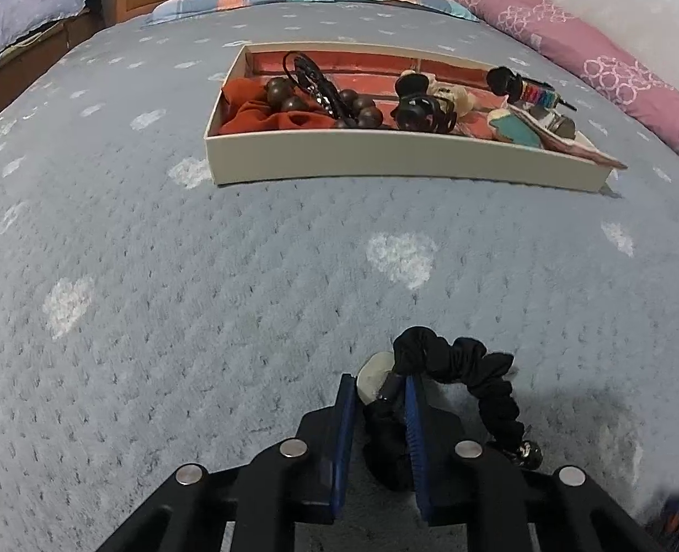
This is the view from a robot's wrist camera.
[INFO] depth reading for the bed at (159, 292): 15.2 cm
[INFO] camera-to-surface at (342, 128) distance: 20.4 cm
[INFO] the surface at (218, 393) compared to the surface at (598, 228), nearer: The surface at (218, 393)
[INFO] more distant of the surface at (165, 71) / the surface at (303, 104): The surface at (165, 71)
[INFO] real distance the surface at (598, 228) to the bed at (159, 292): 30.0 cm
[INFO] the surface at (560, 223) distance to camera: 20.7 cm
[INFO] depth to the surface at (240, 463): 10.7 cm
